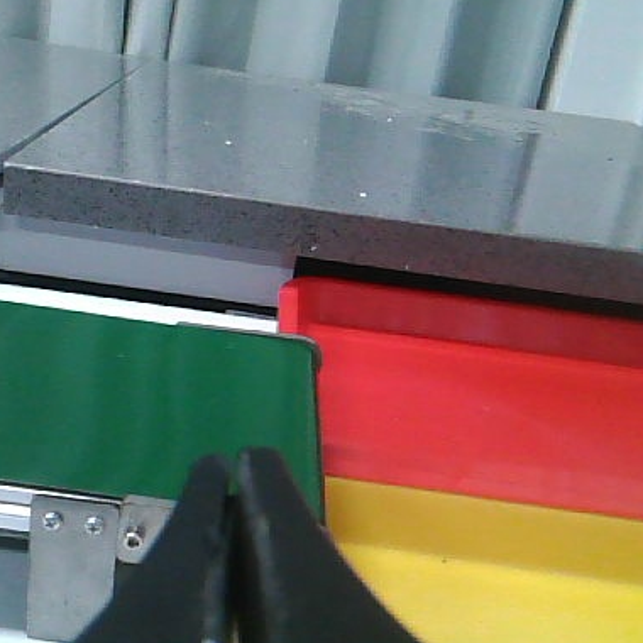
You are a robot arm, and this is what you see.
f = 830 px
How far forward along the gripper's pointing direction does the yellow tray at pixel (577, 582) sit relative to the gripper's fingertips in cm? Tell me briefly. Something like 22.4cm.
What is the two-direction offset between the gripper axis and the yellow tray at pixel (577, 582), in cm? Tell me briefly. You'd move 15.7cm right and 19.6cm down.
